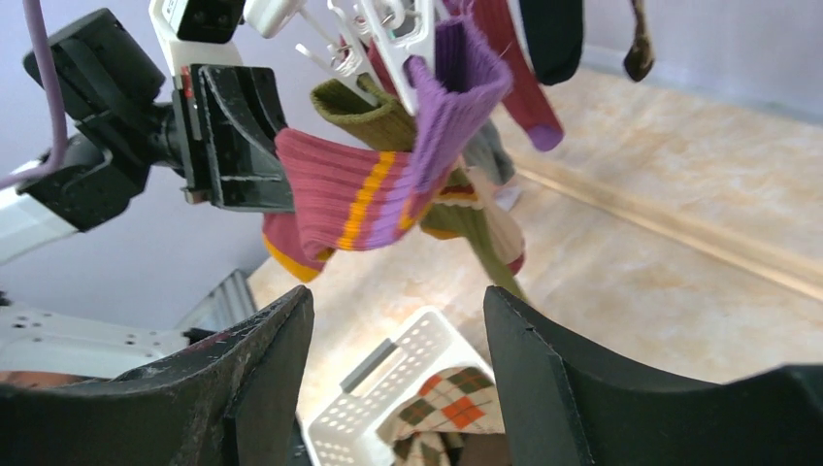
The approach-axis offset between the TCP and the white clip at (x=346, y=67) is 5.8 in.
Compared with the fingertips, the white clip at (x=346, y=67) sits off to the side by 1.3 in to the left.
